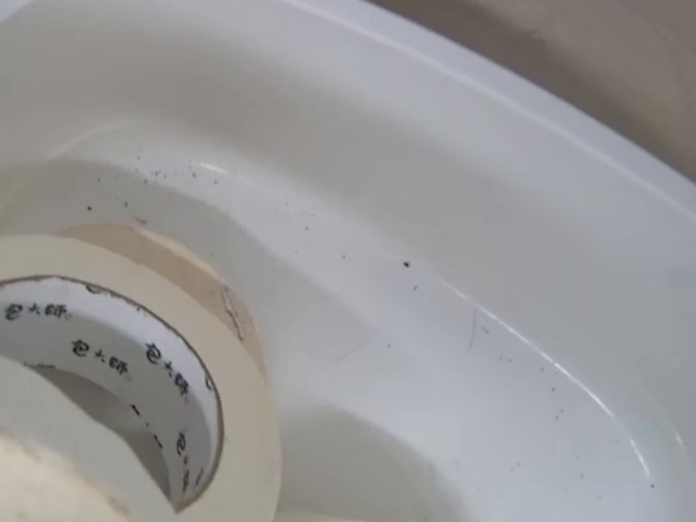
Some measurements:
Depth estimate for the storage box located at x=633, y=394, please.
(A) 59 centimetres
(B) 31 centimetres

(B) 31 centimetres

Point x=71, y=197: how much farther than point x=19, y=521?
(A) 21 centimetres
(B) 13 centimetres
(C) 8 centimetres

(A) 21 centimetres

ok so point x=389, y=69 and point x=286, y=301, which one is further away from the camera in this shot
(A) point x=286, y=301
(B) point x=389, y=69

(A) point x=286, y=301

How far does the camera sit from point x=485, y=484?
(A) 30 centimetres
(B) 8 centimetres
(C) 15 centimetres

(A) 30 centimetres

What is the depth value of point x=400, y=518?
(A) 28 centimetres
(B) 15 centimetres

(A) 28 centimetres

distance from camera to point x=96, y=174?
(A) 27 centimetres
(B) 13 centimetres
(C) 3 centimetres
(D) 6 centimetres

(A) 27 centimetres

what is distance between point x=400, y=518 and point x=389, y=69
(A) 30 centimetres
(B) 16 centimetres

(B) 16 centimetres

